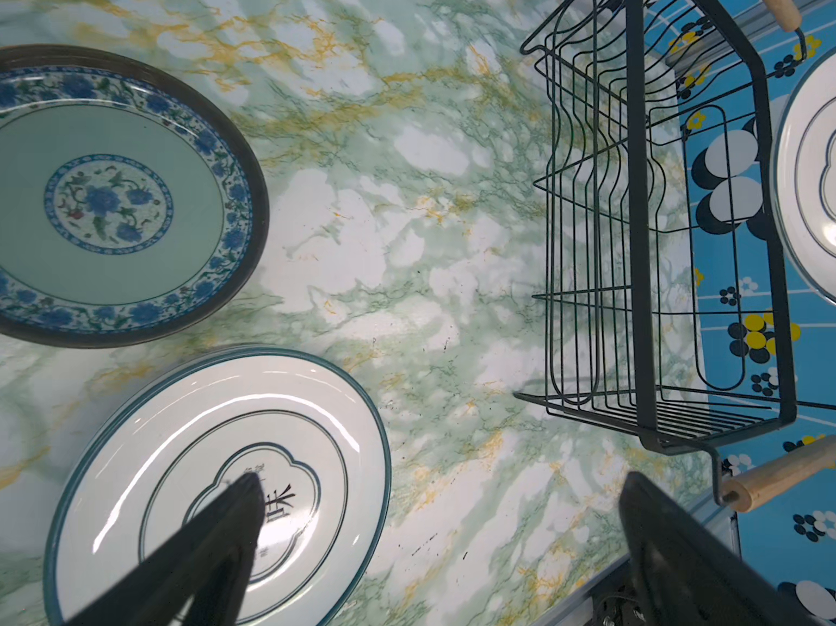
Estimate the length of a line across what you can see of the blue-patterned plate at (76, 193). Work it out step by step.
Real size ~ 14.9 cm
Opposite edges: (81, 48), (81, 346)
Size in pixels = 346 - 48 = 298 px
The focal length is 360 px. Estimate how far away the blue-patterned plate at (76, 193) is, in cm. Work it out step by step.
Depth = focal length * real size / size in pixels = 360 * 14.9 / 298 = 18.0 cm
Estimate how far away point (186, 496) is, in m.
0.23
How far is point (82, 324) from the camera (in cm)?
18.5
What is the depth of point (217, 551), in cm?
7.9
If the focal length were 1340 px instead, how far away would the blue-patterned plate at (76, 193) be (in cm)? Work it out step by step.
Depth = focal length * real size / size in pixels = 1340 * 14.9 / 298 = 67.0 cm
